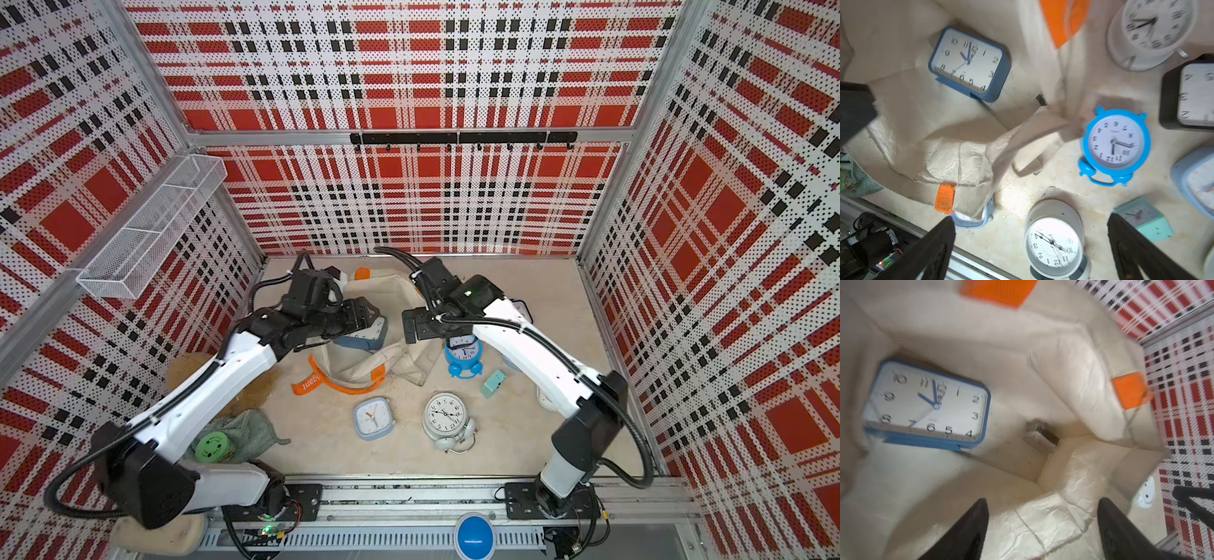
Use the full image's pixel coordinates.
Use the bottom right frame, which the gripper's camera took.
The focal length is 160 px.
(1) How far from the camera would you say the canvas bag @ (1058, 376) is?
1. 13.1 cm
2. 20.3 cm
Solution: 2
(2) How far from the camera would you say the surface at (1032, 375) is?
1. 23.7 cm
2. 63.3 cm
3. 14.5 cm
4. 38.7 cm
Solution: 1
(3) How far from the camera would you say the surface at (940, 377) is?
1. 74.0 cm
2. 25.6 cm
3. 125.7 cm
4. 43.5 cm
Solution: 2
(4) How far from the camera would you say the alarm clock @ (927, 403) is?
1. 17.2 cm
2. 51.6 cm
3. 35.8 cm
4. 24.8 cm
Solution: 4
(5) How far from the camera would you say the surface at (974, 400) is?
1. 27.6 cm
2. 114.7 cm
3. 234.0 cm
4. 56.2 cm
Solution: 1
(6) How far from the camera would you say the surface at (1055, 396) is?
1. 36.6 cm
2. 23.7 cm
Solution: 2
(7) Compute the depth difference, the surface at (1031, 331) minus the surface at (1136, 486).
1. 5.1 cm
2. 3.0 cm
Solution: 2
